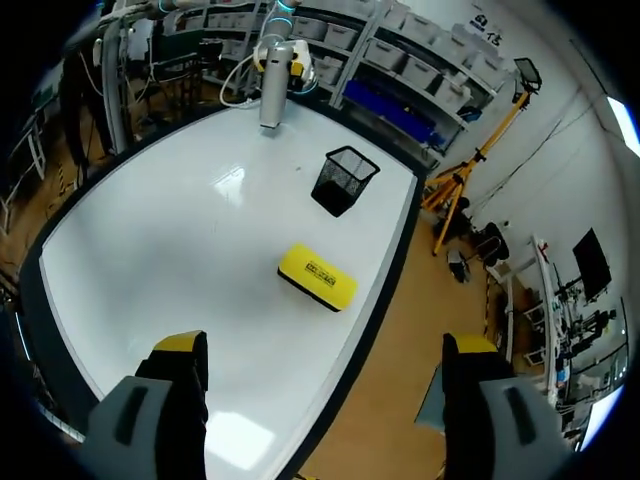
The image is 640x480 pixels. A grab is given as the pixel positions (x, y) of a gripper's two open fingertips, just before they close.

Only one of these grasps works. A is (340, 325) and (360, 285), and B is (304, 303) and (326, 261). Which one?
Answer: B

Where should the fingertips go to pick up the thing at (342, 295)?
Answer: [[293, 301], [326, 258]]

